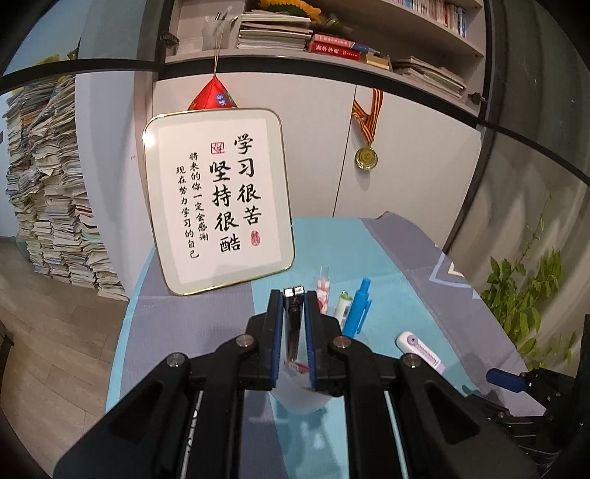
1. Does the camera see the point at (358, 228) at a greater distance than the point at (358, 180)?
No.
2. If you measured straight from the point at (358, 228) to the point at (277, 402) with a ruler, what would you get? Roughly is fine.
Roughly 37 centimeters.
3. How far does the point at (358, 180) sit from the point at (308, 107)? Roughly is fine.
Roughly 25 centimeters.
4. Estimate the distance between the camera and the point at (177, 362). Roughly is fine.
Roughly 6 centimeters.
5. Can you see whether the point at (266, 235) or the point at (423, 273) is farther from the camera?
The point at (423, 273).
